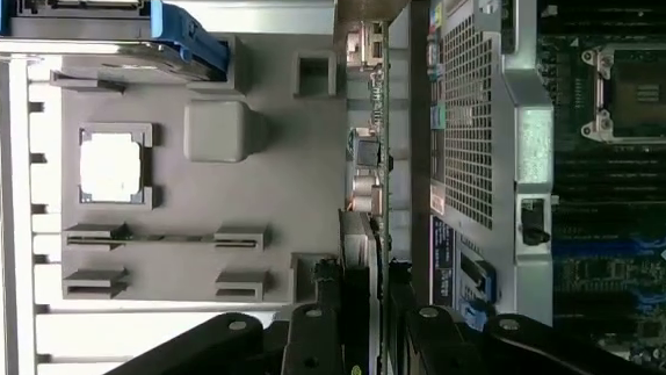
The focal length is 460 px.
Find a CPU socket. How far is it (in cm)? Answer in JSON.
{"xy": [648, 96], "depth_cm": 34.1}
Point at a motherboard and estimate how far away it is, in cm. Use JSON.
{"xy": [622, 38], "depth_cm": 34.0}
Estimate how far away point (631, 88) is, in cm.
34.0
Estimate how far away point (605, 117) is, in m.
0.34
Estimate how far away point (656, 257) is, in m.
0.35
